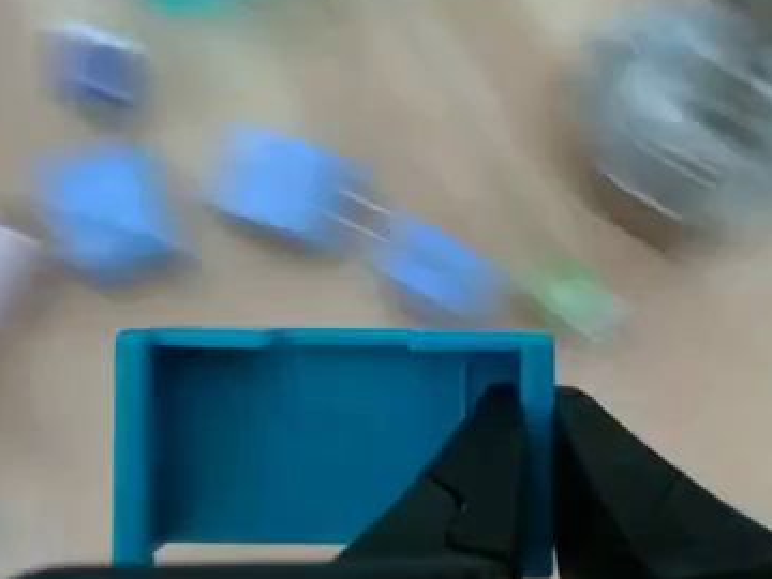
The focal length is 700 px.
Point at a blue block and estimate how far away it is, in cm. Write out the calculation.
Location: (101, 185)
Edge pixels: (47, 231), (165, 198)
Size in the image = √((165 - 47)² + (231 - 198)²) = 123 px
Actual size ≈ 5.4 cm
Distance from the camera = focal length × actual size / size in the image = 700 × 5.4 / 123 = 30.7 cm
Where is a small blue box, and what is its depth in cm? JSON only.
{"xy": [444, 279], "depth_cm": 29.2}
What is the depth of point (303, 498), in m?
0.104
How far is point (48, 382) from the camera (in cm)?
31.9
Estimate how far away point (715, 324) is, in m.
0.345
